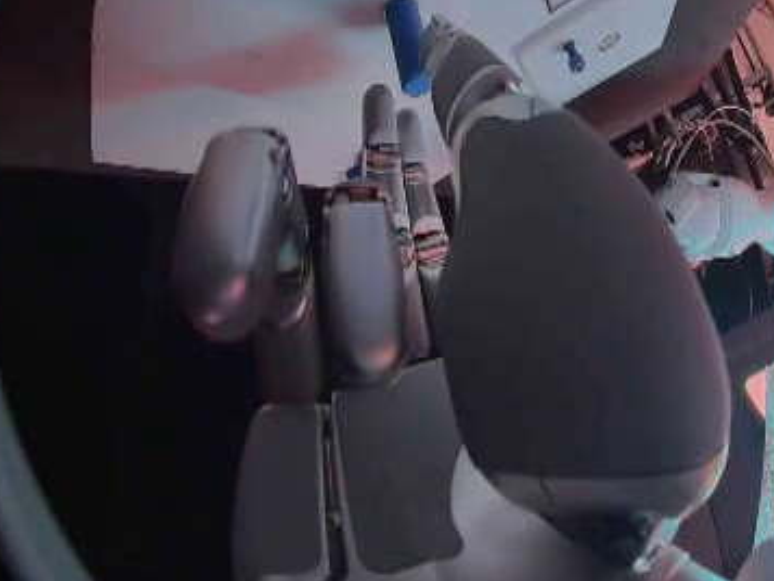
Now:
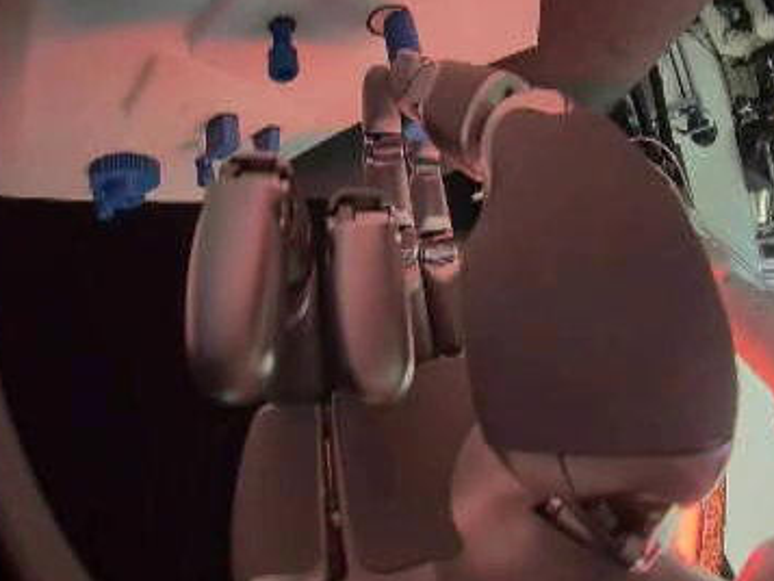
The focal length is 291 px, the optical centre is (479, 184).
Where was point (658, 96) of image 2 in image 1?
[733, 74]
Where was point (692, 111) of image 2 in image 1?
[764, 83]
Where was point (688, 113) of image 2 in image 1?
[760, 87]
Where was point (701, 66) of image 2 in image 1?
[766, 36]
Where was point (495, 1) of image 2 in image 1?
[650, 28]
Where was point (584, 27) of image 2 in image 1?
[687, 33]
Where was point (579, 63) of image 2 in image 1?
[681, 58]
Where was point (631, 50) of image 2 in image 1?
[714, 41]
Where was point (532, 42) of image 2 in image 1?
[659, 48]
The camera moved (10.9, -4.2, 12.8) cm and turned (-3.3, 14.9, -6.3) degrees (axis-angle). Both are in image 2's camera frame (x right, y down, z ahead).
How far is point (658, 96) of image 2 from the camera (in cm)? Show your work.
In image 1: (733, 74)
Lens distortion: too large to triangulate
Depth by eye ≈ 56.8 cm
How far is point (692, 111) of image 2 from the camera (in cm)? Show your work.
In image 1: (764, 83)
Lens distortion: too large to triangulate
Depth by eye ≈ 125.9 cm
